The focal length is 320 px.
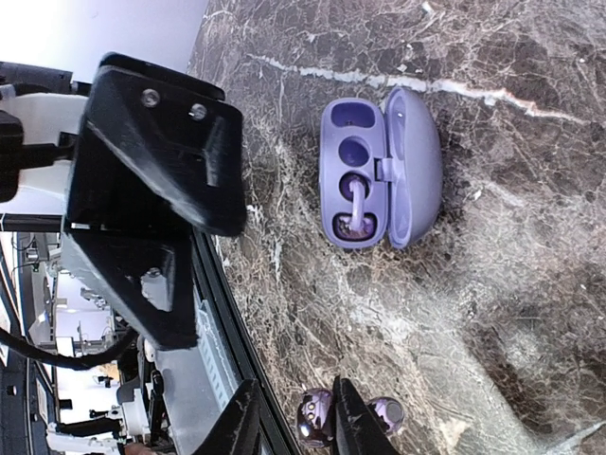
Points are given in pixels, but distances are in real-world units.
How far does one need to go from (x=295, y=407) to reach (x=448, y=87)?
209 mm

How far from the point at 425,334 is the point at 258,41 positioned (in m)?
0.269

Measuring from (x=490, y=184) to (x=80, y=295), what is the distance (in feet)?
13.390

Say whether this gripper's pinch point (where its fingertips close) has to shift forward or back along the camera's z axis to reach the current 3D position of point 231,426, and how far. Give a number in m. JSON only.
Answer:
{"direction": "back", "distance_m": 0.027}

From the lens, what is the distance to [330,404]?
0.260 ft

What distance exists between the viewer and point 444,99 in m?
0.116

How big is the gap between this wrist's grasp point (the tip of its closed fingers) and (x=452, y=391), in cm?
6.7

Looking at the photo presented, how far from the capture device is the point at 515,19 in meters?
0.085

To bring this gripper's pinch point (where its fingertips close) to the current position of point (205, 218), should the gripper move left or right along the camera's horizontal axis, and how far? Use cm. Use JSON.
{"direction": "left", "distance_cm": 2.3}

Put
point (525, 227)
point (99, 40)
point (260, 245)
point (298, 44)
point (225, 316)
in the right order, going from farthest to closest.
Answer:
point (99, 40), point (225, 316), point (260, 245), point (298, 44), point (525, 227)

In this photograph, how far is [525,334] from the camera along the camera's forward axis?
0.087 meters

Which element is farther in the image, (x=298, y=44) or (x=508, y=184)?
(x=298, y=44)

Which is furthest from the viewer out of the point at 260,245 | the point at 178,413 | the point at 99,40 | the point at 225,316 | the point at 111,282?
the point at 178,413

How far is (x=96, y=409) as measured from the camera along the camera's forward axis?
2406 mm

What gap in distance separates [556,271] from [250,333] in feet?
0.736

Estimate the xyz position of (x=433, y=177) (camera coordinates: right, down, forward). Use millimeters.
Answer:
(49, -18, 107)

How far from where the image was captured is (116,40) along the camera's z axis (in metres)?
0.433

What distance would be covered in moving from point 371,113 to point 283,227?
4.28 inches

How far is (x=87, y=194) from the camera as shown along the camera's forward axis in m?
0.123

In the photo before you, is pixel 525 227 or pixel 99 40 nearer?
pixel 525 227

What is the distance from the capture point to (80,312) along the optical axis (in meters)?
3.072

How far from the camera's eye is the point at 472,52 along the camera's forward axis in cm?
10.3

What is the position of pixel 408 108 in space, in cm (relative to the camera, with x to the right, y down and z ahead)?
(4.1, -4.3, 10.7)

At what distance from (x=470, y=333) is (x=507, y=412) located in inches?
1.39

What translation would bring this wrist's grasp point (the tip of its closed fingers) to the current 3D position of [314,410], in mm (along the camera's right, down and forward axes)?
(5, -3, -15)

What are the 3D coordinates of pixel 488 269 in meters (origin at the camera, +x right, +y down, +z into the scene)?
(0.070, 0.015, 0.102)

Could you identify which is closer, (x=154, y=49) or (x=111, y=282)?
(x=111, y=282)
